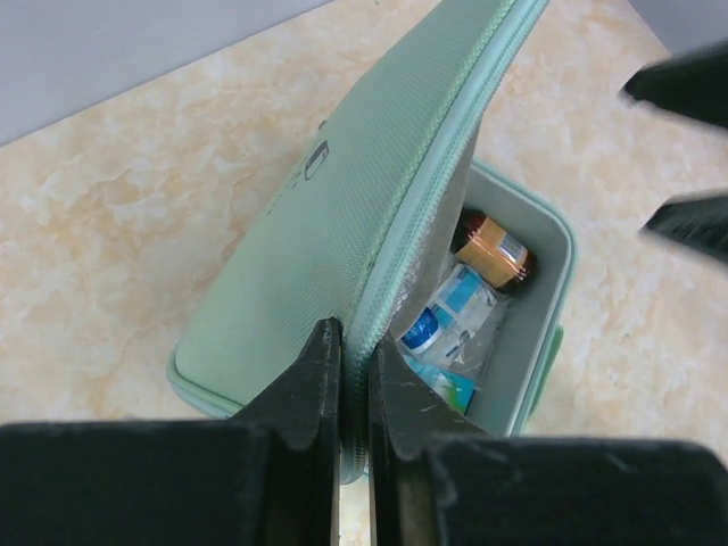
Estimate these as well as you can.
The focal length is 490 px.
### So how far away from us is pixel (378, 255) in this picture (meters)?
It's roughly 0.126 m from the lens.

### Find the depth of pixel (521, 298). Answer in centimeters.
It's roughly 44.0 cm from the lens.

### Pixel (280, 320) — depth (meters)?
Estimated at 0.190 m.

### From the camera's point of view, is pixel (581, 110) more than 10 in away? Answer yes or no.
Yes.

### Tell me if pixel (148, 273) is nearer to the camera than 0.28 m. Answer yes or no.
No.

